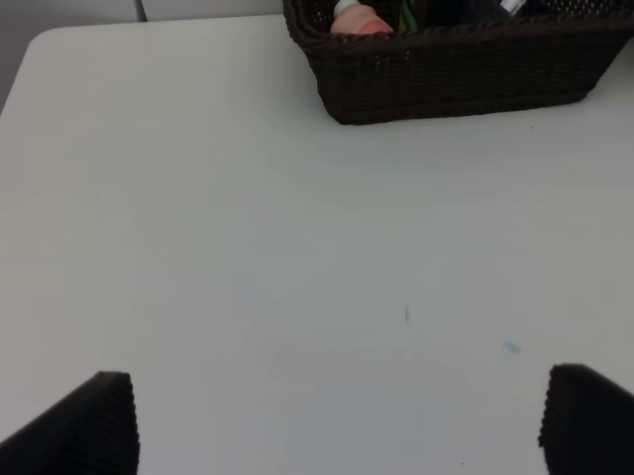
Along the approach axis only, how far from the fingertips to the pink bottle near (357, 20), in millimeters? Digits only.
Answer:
416
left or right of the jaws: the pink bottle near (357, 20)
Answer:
right
